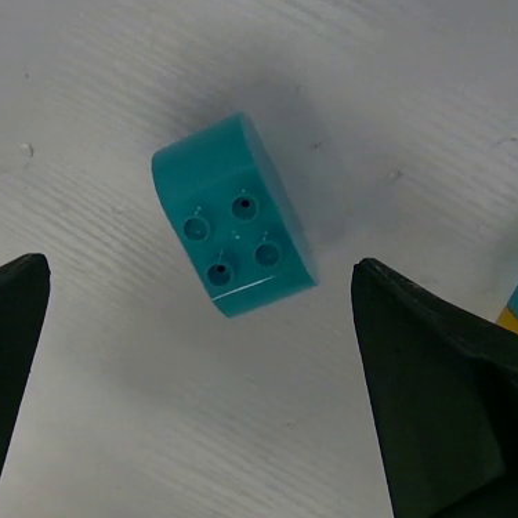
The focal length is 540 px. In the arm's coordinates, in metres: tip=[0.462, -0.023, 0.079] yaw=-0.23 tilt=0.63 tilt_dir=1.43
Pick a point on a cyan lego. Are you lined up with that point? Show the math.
Cyan lego: pixel (228, 210)
Spot straight below the gripper: (200, 249)
Error right in the picture ~ 0.008 m
Error up in the picture ~ 0.013 m
Picture right, in the arm's axes = (cos(yaw), sin(yaw)) = (cos(-0.23), sin(-0.23)) = (0.974, -0.228)
Picture up, in the arm's axes = (-sin(yaw), cos(yaw)) = (0.228, 0.974)
Move = error right * picture right + error up * picture up = 0.008 * (0.974, -0.228) + 0.013 * (0.228, 0.974) = (0.011, 0.011) m
New position = tip + move = (0.462, -0.023) + (0.011, 0.011) = (0.473, -0.012) m
Distance to move = sqrt(0.011**2 + 0.011**2) = 0.016 m
Lined up (within 0.02 m)? 0.016 < 0.02, so yes
